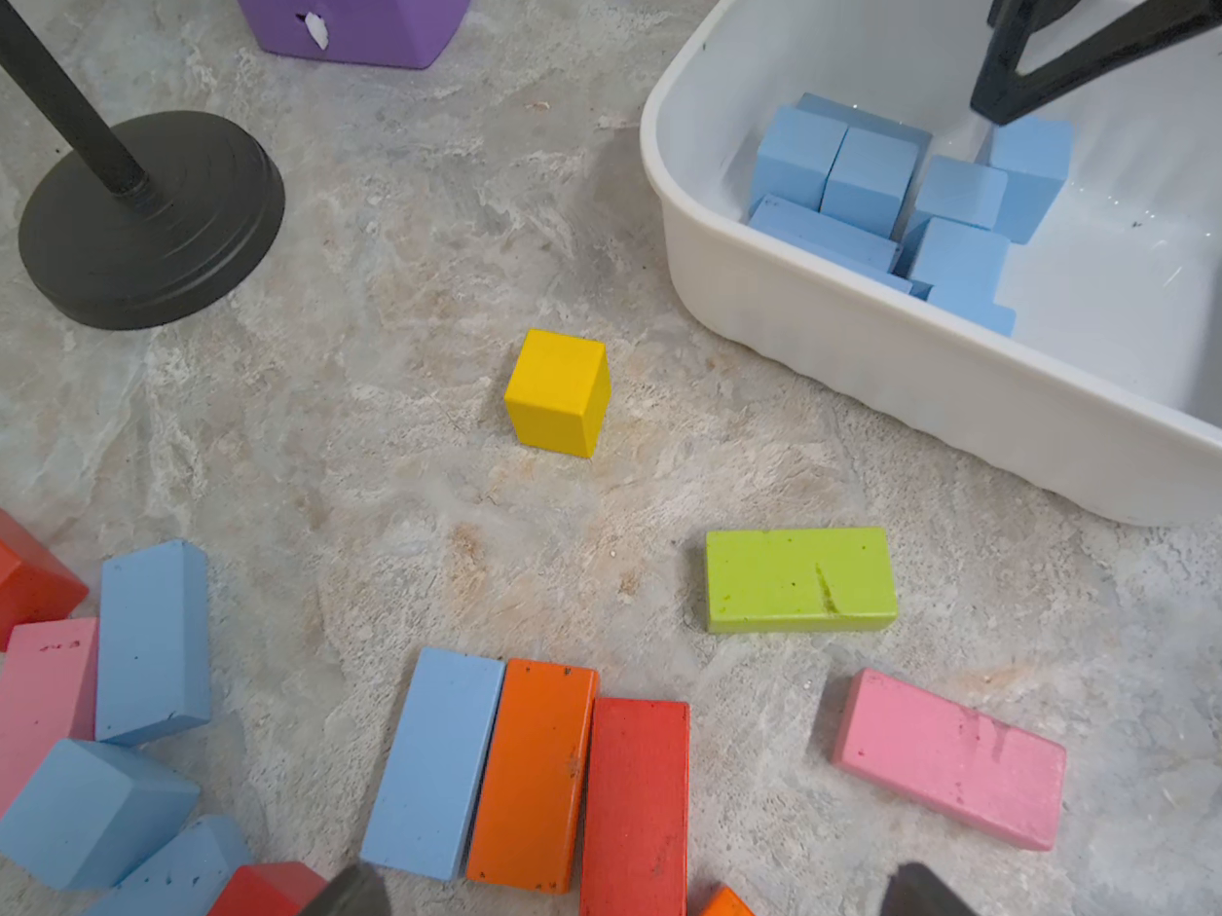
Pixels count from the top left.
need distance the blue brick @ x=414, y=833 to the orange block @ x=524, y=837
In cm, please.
Close to 3.1 cm.
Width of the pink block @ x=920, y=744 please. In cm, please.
About 2.9 cm across.
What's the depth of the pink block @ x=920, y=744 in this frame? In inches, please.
I'd estimate 7.4 in.
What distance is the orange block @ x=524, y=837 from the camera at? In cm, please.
Roughly 18.4 cm.
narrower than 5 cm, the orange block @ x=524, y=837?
yep
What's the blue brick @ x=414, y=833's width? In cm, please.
I'd estimate 2.8 cm.
